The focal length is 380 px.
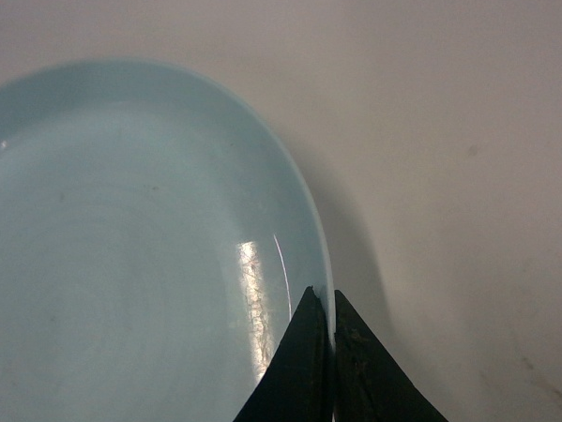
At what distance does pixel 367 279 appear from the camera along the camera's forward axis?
0.126 m

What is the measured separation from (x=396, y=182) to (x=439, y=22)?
8.4 centimetres

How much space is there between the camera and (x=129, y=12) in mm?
187

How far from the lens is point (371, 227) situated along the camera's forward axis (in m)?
0.133

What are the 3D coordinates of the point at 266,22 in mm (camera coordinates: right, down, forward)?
(-7, -87, 175)

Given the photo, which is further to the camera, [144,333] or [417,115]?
[417,115]

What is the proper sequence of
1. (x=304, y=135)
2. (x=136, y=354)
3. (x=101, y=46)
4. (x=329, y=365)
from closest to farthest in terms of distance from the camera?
(x=329, y=365) < (x=136, y=354) < (x=304, y=135) < (x=101, y=46)

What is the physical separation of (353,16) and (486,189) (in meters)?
0.099

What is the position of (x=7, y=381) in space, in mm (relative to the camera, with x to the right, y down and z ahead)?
(-85, 53, 117)

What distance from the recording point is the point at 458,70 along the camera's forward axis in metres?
0.159

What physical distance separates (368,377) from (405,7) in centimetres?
16.8

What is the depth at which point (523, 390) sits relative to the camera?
115mm

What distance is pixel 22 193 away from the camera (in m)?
0.142

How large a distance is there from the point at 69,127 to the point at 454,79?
6.14 inches

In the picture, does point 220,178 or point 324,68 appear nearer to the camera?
point 220,178

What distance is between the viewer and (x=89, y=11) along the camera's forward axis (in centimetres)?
19.0

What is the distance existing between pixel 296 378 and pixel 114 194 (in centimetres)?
9.7

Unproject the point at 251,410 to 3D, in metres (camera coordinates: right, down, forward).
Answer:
(-0.005, 0.033, 0.062)

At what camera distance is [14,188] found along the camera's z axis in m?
0.143

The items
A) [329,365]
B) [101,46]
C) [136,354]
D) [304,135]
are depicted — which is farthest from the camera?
[101,46]

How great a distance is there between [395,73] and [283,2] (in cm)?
6.6

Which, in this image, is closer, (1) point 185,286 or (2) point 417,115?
(1) point 185,286

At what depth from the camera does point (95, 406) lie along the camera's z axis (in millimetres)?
111
